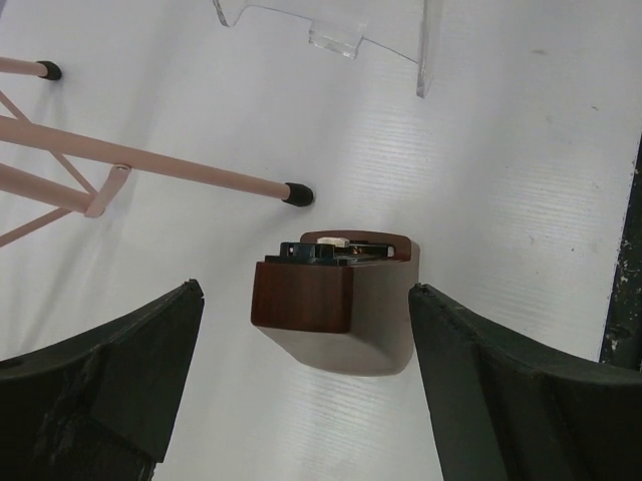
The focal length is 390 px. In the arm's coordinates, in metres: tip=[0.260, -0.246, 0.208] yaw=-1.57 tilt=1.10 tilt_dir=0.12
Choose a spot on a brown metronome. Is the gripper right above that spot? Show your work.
Brown metronome: at (331, 296)
Where the gripper would land: (306, 294)
Gap right in the picture ≈ 0.011 m
Gap up in the picture ≈ -0.001 m
Picture right, in the arm's axes = (cos(yaw), sin(yaw)) = (cos(-1.57), sin(-1.57)) = (0.001, -1.000)
Picture up, in the arm's axes = (-sin(yaw), cos(yaw)) = (1.000, 0.001)
Move = gap right × picture right + gap up × picture up = 0.011 × (0.001, -1.000) + (-0.001) × (1.000, 0.001) = (-0.001, -0.011) m
Goal = tip + move = (0.260, -0.246) + (-0.001, -0.011) = (0.259, -0.257) m
Distance to move = √((-0.001)² + (-0.011)²) = 0.011 m
Lined up (within 0.02 m)? 0.011 < 0.02, so yes
